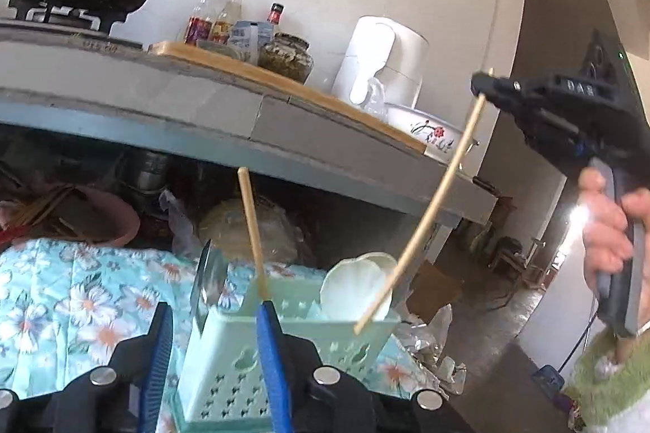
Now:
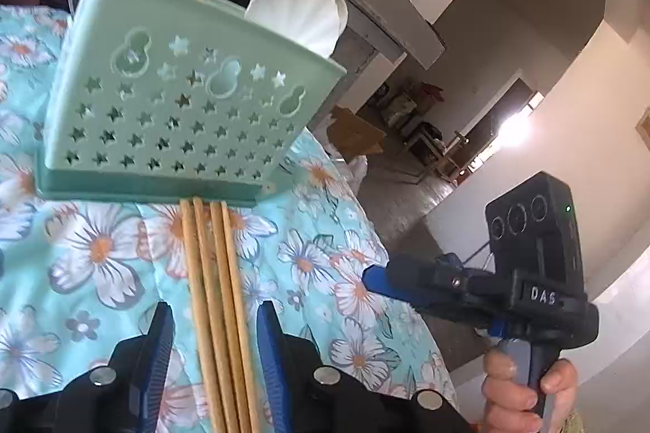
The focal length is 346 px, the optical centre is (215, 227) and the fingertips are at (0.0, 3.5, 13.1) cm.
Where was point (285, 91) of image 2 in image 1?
[355, 350]
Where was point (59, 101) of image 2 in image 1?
[196, 386]
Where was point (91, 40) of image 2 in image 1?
[218, 357]
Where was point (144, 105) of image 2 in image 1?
[254, 383]
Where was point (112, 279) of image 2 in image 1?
out of view
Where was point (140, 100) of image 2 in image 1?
[252, 381]
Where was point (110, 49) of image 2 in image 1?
[231, 359]
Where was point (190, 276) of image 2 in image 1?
out of view
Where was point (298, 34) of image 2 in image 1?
[364, 298]
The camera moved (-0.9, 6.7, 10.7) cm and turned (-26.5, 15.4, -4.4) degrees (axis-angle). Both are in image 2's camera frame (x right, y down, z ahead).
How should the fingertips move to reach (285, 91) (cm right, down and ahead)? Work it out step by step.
In image 1: (355, 350)
Lens distortion: too large to triangulate
Estimated depth ≈ 21.9 cm
Right of the camera ≈ 4.7 cm
Down from the camera ≈ -9.3 cm
From the fingertips = (right, down, depth) − fingertips = (4.7, -9.3, 21.9) − (0.0, 3.5, 13.1) = (4.7, -12.8, 8.8) cm
Would the fingertips close on that exact spot? no
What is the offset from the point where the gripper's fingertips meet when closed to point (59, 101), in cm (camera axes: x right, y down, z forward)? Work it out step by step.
In image 1: (196, 386)
Lens distortion: too large to triangulate
Estimated depth ≈ 16.5 cm
Right of the camera ≈ -8.5 cm
Down from the camera ≈ -6.8 cm
From the fingertips = (right, down, depth) − fingertips = (-8.5, -6.8, 16.5) − (0.0, 3.5, 13.1) = (-8.5, -10.3, 3.4) cm
Would the fingertips close on that exact spot? no
